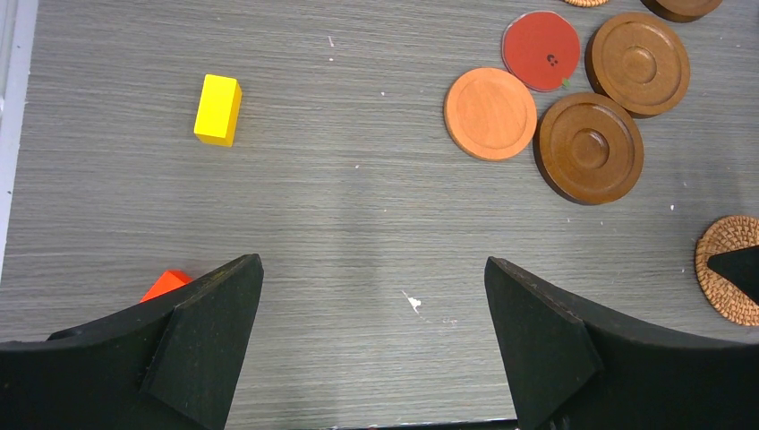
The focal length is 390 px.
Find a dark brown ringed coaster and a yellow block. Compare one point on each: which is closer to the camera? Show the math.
Dark brown ringed coaster: pixel (589, 141), depth ≈ 37.1 cm
Yellow block: pixel (214, 121), depth ≈ 30.3 cm
Depths: 30.3 < 37.1
Closer to the camera: yellow block
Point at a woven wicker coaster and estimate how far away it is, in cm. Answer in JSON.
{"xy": [731, 235], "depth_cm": 38.1}
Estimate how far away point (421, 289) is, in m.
0.334
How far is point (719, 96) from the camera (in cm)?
40.5
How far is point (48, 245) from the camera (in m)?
0.298
